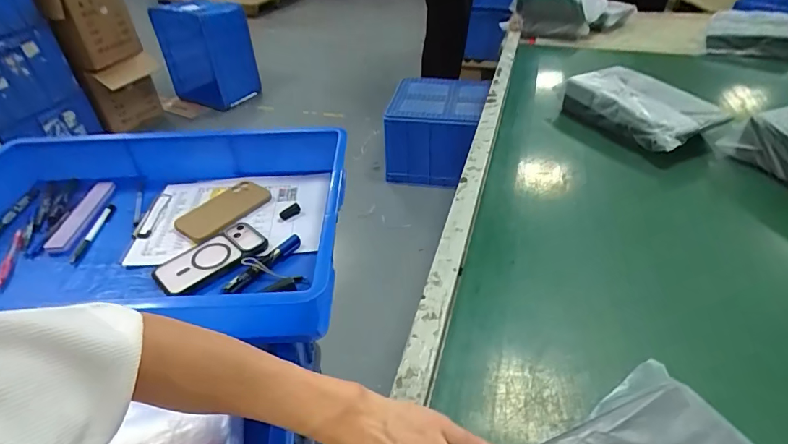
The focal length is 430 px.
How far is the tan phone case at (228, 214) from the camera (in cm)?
72.9
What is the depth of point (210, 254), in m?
0.628
